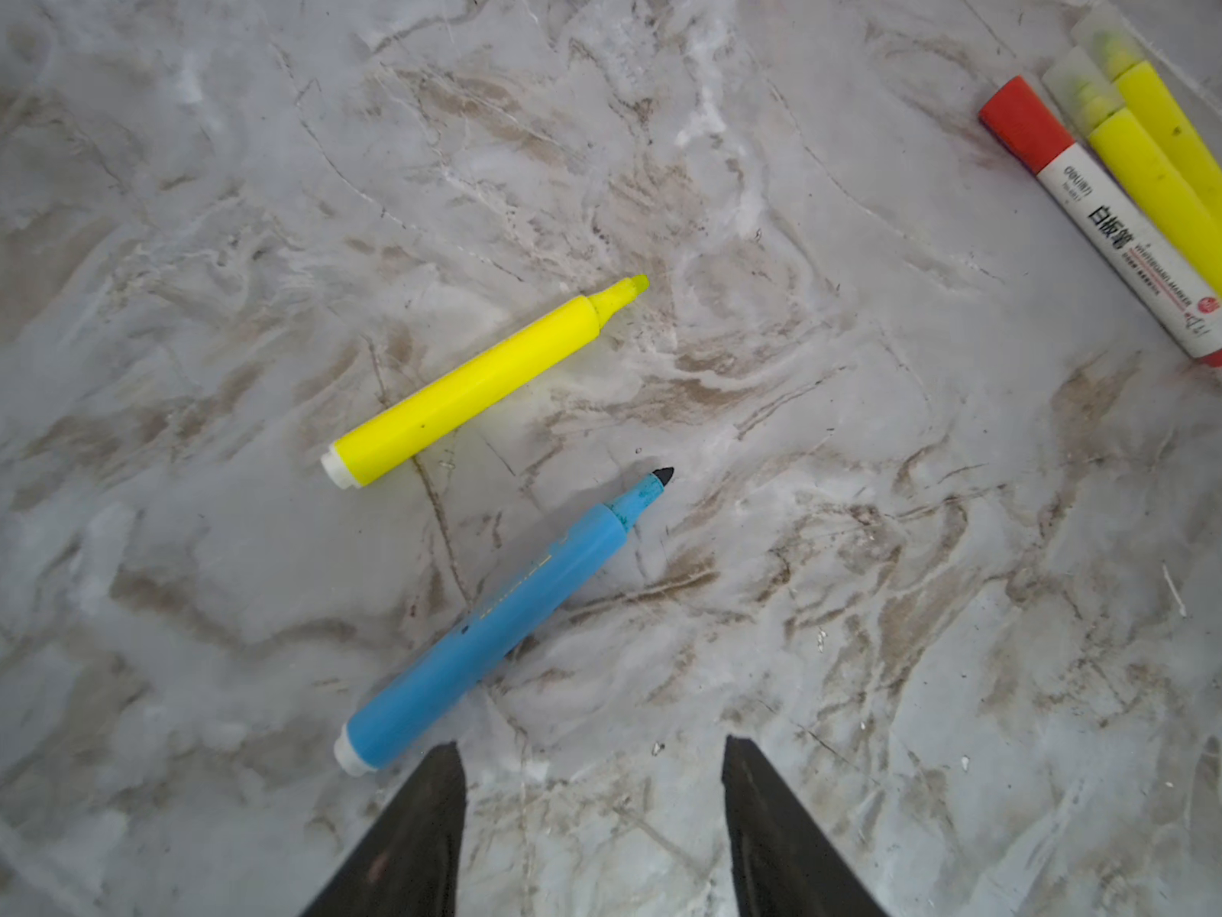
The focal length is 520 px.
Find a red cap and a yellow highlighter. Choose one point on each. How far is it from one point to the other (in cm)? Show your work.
Red cap: at (1016, 116), depth ~ 22.8 cm
Yellow highlighter: at (451, 399), depth ~ 16.4 cm
Offset in the image plane ~ 26.4 cm
Depth offset = 22.8 - 16.4 = 6.4 cm
Distance = sqrt(offset in the image plane**2 + depth offset**2) = sqrt(26.4**2 + 6.4**2) = 27.2 cm
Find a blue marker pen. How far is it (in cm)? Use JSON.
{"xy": [416, 698], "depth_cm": 14.2}
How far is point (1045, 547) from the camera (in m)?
0.19
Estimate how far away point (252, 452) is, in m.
0.17
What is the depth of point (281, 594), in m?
0.16
